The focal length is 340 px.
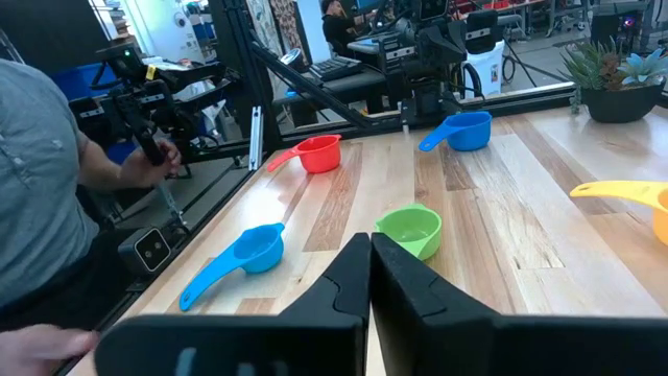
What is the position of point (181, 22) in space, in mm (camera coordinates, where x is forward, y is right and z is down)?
(4021, -1891, -2022)

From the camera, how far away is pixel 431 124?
2.342ft

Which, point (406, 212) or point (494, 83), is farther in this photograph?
point (494, 83)

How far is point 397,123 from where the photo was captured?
0.73m

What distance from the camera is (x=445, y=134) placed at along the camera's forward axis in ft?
1.78

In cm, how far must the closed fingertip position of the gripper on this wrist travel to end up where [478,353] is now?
7.0

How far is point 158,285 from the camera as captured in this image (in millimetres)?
417

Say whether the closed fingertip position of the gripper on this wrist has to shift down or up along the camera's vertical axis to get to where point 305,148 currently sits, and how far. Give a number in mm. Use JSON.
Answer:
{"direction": "up", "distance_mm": 102}

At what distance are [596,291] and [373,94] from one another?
0.95 m

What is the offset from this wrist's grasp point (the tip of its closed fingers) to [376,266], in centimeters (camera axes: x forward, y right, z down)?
(-2.0, -0.1, 0.1)

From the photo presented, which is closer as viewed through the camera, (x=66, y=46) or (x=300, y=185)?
(x=300, y=185)

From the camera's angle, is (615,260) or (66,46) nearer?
(615,260)

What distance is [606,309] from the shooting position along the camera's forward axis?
0.26 meters

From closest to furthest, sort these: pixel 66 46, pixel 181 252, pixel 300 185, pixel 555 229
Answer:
pixel 555 229 < pixel 181 252 < pixel 300 185 < pixel 66 46

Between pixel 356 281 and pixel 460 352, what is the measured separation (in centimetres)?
3.1

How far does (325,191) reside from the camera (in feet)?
1.79

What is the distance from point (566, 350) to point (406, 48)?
56.3cm

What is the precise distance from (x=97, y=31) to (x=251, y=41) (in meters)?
2.03

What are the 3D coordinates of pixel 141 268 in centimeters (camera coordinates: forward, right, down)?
(42.5, -25.0, 9.8)

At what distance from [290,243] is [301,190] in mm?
152

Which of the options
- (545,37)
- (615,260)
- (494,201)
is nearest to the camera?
(615,260)

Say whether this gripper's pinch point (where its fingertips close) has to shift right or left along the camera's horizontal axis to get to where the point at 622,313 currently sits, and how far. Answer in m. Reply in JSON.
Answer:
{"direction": "right", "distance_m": 0.201}

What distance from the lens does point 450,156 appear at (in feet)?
1.86

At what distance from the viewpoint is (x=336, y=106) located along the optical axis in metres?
0.76

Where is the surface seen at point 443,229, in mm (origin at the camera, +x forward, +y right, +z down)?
(392, 120, 44)

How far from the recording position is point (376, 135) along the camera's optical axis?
0.75m

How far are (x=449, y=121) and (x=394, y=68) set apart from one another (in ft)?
0.43
